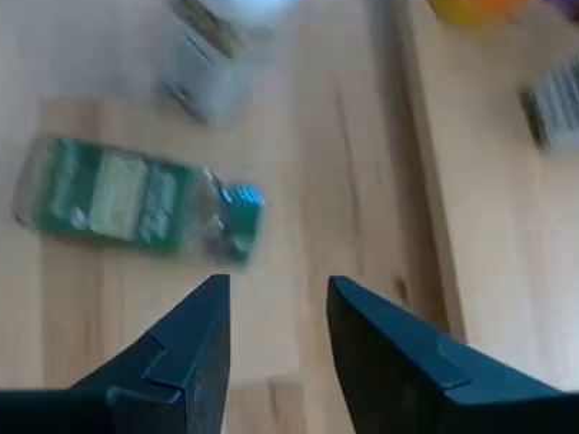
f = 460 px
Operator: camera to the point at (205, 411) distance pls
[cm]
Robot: 7.0
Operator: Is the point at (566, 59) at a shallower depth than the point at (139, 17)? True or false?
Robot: False
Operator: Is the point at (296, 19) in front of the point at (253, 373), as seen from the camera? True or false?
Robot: False
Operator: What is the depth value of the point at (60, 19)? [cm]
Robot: 24.5
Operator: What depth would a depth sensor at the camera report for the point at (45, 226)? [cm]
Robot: 18.7
